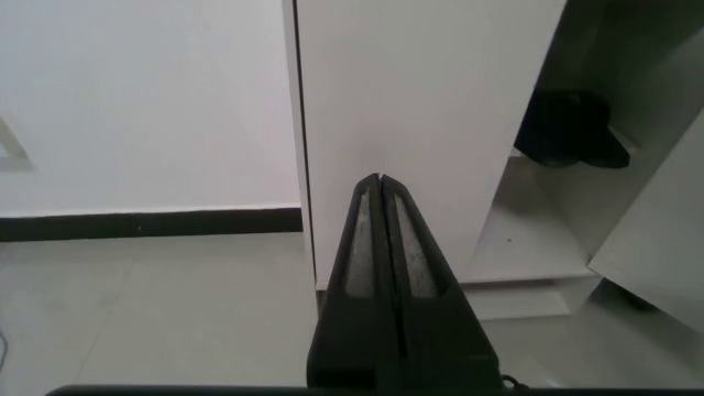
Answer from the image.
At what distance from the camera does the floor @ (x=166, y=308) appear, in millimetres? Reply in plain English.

In camera coordinates, the floor @ (x=166, y=308) has a depth of 699 millimetres.

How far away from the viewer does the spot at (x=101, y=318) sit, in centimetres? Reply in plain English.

The depth of the spot at (x=101, y=318) is 68.6 centimetres.

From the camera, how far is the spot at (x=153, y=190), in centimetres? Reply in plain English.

The camera sees the spot at (x=153, y=190) at a depth of 73.7 centimetres.

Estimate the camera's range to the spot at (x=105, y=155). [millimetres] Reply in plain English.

Along the camera's viewing axis, the spot at (x=105, y=155) is 676 millimetres out.

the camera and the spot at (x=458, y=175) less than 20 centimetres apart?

Nope.

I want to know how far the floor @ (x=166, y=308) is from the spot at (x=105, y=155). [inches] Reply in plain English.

The spot at (x=105, y=155) lies at a distance from the floor @ (x=166, y=308) of about 12.4 inches.

